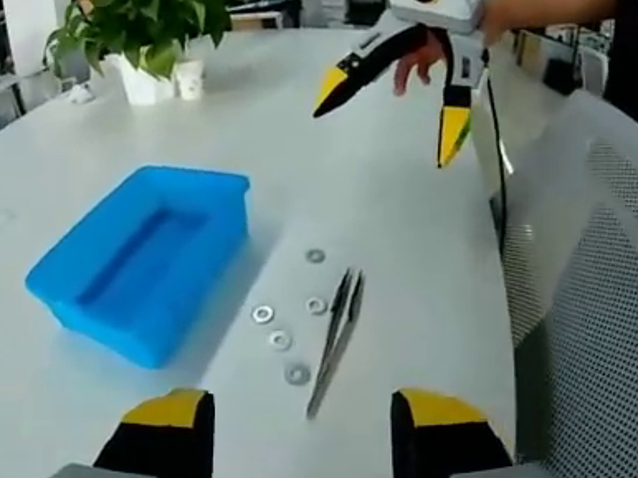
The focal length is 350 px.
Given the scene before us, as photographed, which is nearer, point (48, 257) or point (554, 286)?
point (48, 257)

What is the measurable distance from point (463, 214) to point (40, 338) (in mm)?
404

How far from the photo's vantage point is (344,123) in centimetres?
50.4

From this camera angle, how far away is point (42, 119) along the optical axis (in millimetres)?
648

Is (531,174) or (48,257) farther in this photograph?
(531,174)

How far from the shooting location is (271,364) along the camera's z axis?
210 mm

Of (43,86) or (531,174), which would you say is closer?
(531,174)

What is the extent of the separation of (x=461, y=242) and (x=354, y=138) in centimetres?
23.0

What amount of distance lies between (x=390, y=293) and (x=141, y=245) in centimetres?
22.2

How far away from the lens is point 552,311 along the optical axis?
0.233 meters

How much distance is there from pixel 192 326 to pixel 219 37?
1.991 ft

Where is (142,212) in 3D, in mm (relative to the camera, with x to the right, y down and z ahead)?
(-171, -26, 309)

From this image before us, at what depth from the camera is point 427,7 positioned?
231mm

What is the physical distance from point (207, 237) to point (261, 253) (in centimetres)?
6.1

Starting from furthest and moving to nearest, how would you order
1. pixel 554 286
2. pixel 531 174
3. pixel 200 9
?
pixel 200 9, pixel 531 174, pixel 554 286

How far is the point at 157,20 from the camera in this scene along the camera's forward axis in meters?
0.481

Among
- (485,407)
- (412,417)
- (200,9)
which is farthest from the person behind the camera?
(200,9)

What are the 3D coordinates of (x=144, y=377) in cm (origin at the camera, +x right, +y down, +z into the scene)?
(-11.3, 9.1, 19.5)

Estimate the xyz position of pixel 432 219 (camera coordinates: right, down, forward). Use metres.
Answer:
(0.110, -0.019, 0.326)

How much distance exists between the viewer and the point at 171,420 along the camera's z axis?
0.082 m

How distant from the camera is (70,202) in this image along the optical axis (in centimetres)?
35.0

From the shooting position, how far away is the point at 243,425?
0.177 metres

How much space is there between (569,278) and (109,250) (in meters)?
0.392
